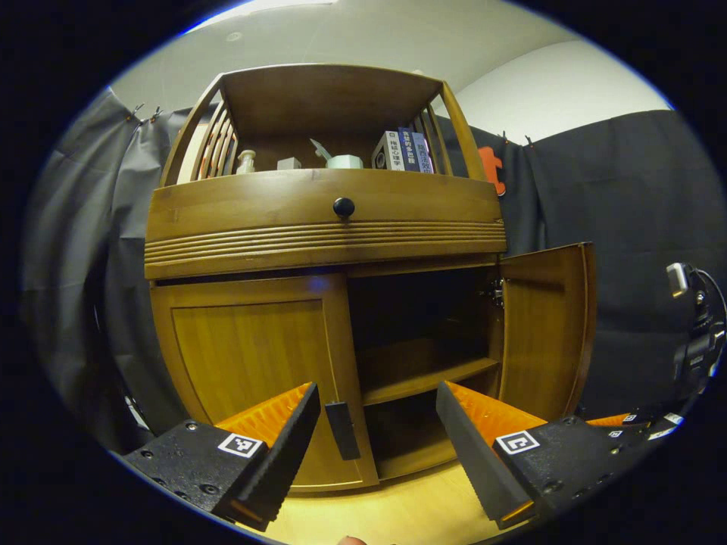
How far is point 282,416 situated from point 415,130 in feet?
2.65

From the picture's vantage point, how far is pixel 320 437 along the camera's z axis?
0.938 ft

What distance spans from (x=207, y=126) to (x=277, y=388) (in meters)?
0.63

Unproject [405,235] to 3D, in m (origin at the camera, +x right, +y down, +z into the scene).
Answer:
(0.055, -0.056, 0.311)

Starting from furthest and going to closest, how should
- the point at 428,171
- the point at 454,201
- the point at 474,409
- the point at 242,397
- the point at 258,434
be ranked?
1. the point at 428,171
2. the point at 454,201
3. the point at 242,397
4. the point at 474,409
5. the point at 258,434

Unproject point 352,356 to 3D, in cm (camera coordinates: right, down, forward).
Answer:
(-1.5, 12.5, 30.1)

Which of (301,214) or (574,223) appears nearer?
(301,214)

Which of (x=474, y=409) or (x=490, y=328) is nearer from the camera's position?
(x=474, y=409)

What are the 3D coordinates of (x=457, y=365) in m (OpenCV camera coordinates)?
(0.174, 0.199, 0.398)

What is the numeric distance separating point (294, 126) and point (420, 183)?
0.56 m

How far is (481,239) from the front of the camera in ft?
1.11

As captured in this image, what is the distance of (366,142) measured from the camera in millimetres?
694

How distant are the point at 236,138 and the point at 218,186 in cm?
54.1

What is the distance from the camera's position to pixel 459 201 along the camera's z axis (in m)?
0.34

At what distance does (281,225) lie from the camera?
0.901 feet

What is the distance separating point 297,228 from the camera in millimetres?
279

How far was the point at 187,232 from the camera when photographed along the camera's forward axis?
242mm

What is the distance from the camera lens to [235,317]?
0.27m

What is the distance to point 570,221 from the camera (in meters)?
0.77

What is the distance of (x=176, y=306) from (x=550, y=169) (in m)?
1.46

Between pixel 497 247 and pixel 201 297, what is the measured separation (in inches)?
17.12

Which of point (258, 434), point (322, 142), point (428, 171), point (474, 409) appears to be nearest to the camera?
point (258, 434)

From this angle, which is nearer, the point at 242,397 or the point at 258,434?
the point at 258,434
